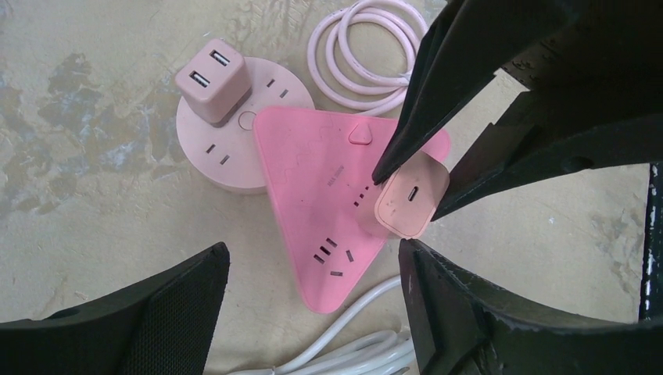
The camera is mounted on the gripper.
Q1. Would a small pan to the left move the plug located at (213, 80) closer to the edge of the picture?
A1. no

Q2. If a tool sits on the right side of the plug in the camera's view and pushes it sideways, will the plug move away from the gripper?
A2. yes

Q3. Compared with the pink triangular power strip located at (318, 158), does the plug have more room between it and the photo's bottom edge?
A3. yes

